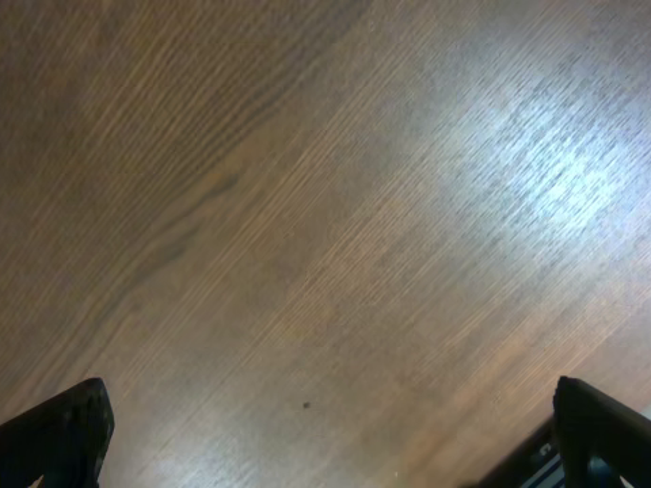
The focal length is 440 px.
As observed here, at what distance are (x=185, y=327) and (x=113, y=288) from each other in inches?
1.88

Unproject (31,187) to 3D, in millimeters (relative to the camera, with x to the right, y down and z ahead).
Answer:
(-152, -29, 225)

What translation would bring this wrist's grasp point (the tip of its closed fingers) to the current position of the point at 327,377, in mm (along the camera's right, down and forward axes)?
(2, 57, 207)

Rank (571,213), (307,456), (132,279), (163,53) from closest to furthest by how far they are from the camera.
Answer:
(163,53), (132,279), (571,213), (307,456)

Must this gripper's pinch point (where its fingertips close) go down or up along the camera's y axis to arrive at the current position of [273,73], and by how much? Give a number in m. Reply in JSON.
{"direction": "up", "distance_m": 0.121}

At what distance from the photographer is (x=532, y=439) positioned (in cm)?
36.1

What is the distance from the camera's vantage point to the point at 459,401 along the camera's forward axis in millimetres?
331

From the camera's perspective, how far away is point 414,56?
0.758 feet

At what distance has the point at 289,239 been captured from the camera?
0.849 ft

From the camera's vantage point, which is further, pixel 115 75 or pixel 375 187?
pixel 375 187

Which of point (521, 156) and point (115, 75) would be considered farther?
point (521, 156)

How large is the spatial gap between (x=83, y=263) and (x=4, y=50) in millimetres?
110

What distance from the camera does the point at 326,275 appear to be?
0.893 feet

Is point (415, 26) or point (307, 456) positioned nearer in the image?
point (415, 26)

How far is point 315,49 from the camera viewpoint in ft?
0.729

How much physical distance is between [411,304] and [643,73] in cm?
19.3

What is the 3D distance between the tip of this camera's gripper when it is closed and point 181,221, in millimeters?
175

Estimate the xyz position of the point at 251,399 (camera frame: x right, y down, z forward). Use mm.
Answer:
(-50, 105, 298)

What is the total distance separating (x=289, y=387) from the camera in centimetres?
30.0

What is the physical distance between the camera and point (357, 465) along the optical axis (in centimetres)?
33.9

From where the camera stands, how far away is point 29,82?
207 millimetres

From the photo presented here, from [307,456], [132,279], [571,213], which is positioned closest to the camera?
[132,279]

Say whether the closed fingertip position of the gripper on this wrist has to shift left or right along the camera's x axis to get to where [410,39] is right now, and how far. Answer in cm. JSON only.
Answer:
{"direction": "right", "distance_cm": 4.5}

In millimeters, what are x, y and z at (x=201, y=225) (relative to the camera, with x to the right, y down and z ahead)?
(-70, -10, 247)

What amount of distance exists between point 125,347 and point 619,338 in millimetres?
352

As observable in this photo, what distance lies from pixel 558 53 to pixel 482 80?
46mm

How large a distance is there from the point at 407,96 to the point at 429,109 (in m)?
0.015
